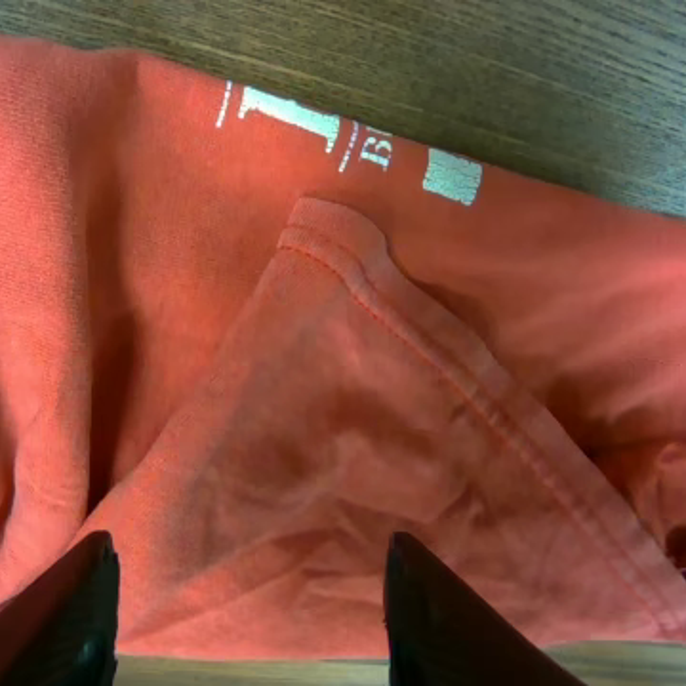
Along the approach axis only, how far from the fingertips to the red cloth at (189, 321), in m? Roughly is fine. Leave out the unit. 0.07
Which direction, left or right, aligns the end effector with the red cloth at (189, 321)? left
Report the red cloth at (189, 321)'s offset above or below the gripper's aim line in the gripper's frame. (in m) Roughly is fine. up by 0.01
